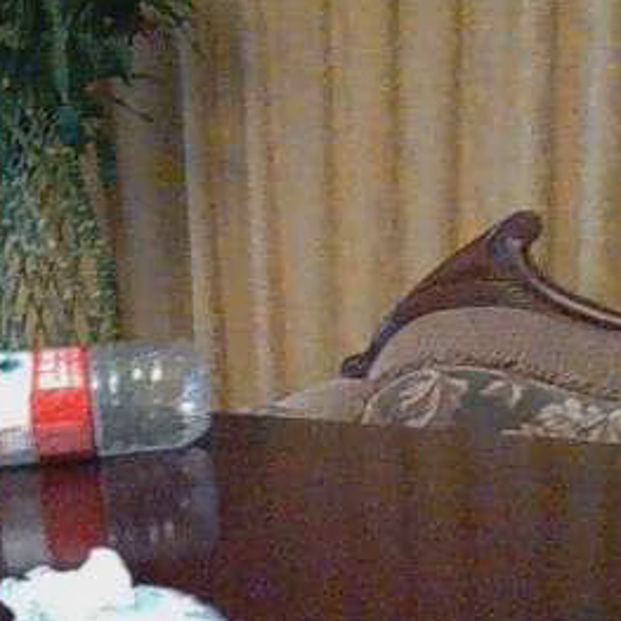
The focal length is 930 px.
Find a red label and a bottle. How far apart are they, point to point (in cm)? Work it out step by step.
Red label: at (57, 397), depth ~ 48.2 cm
Bottle: at (1, 409), depth ~ 47.9 cm
Offset across the image ~ 3.0 cm
Depth offset = 48.2 - 47.9 = 0.3 cm
Straight-line distance = sqrt(offset across the image**2 + depth offset**2) = sqrt(3.0**2 + 0.3**2) = 3.0 cm
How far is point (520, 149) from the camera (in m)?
2.055
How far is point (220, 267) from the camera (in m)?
2.580
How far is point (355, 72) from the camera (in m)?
2.247
